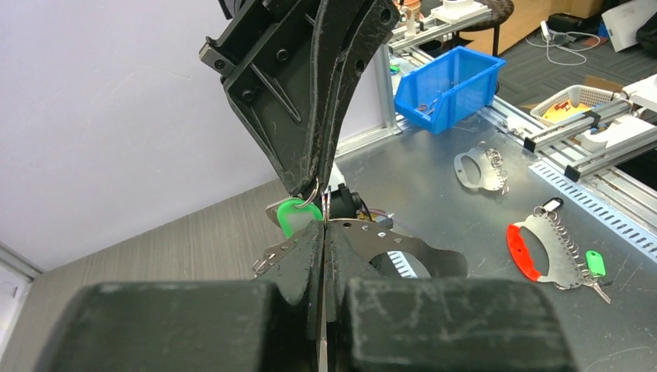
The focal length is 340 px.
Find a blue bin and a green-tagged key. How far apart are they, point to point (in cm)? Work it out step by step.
Blue bin: pixel (452, 92), depth ≈ 79.1 cm
Green-tagged key: pixel (594, 257), depth ≈ 54.2 cm
Gap in the image plane ≈ 36.8 cm
Depth gap = 79.1 - 54.2 = 24.9 cm
Distance = sqrt(gap in the image plane^2 + depth gap^2) = sqrt(36.8^2 + 24.9^2) = 44.4 cm
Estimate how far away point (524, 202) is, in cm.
65.4
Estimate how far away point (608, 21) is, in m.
2.343
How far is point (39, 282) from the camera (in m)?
0.828
